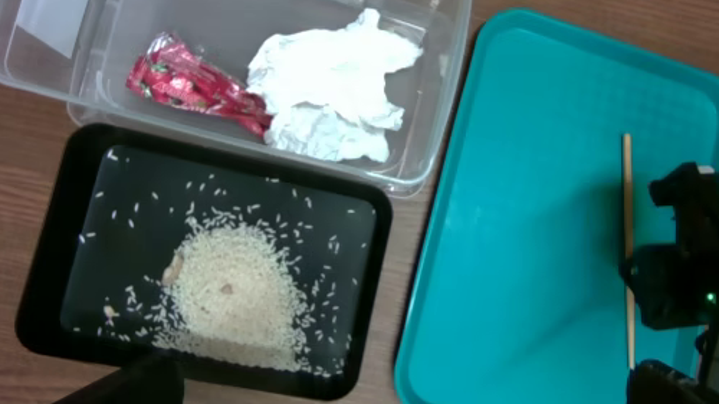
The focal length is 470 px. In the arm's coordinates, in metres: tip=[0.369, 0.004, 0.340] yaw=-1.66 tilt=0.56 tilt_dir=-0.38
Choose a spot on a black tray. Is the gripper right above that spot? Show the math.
Black tray: pixel (86, 263)
Where the gripper would land: (337, 277)
Offset right in the image ≈ -0.216 m
Offset up in the image ≈ 0.011 m
Image right, in the arm's axes = (cos(yaw), sin(yaw)) = (cos(-1.66), sin(-1.66)) = (-0.089, -0.996)
Image up, in the arm's axes = (-sin(yaw), cos(yaw)) = (0.996, -0.089)
Move = offset right * image right + offset up * image up = -0.216 * (-0.089, -0.996) + 0.011 * (0.996, -0.089) = (0.030, 0.214) m
Target = tip + move = (0.369, 0.004) + (0.030, 0.214) = (0.399, 0.218) m
Distance to move = sqrt(0.030^2 + 0.214^2) = 0.216 m
Lined up (within 0.02 m)? 0.216 >= 0.02, so no
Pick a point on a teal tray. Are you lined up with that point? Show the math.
Teal tray: pixel (512, 371)
Where the gripper would land: (337, 277)
Offset right in the image ≈ 0.172 m
Offset up in the image ≈ -0.091 m
Image right, in the arm's axes = (cos(yaw), sin(yaw)) = (cos(-1.66), sin(-1.66)) = (-0.089, -0.996)
Image up, in the arm's axes = (-sin(yaw), cos(yaw)) = (0.996, -0.089)
Move = offset right * image right + offset up * image up = 0.172 * (-0.089, -0.996) + (-0.091) * (0.996, -0.089) = (-0.106, -0.163) m
Target = tip + move = (0.369, 0.004) + (-0.106, -0.163) = (0.263, -0.159) m
Distance to move = sqrt((-0.106)^2 + (-0.163)^2) = 0.194 m
Lined up (within 0.02 m)? 0.194 >= 0.02, so no
